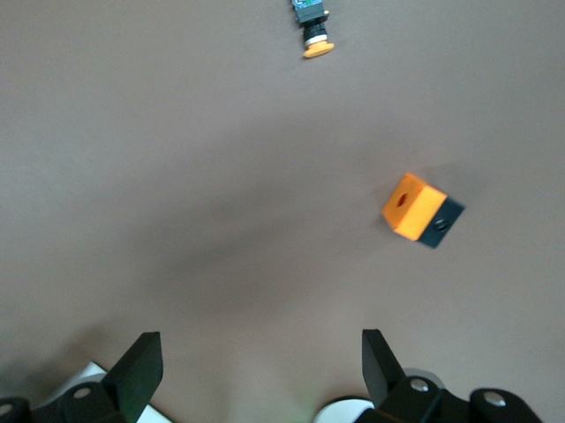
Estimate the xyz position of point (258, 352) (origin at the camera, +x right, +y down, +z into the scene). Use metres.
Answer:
(-0.048, 0.256, 0.625)

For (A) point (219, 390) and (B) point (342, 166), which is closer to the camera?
(B) point (342, 166)

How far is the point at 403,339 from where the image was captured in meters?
0.61

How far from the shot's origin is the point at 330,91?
1.517 ft

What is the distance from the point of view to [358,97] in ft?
1.53

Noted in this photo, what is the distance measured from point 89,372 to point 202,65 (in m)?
0.57

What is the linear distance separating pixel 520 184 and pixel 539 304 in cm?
23.2

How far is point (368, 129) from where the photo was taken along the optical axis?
18.92 inches

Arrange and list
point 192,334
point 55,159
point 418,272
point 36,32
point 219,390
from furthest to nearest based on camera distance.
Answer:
point 219,390 → point 192,334 → point 418,272 → point 55,159 → point 36,32

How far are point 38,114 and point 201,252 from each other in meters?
0.30

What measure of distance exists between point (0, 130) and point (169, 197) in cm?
25.3

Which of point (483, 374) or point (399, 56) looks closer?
point (399, 56)

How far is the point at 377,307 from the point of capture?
588 mm

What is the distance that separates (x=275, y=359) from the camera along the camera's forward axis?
24.85 inches

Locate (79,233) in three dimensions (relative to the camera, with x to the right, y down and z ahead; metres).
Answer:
(-0.327, 0.034, 0.542)

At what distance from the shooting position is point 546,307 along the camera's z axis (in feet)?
1.92

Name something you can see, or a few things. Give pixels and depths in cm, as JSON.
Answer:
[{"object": "button", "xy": [312, 31], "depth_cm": 41.1}, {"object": "cube", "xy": [419, 210], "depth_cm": 44.5}]

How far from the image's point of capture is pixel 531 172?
0.50 m
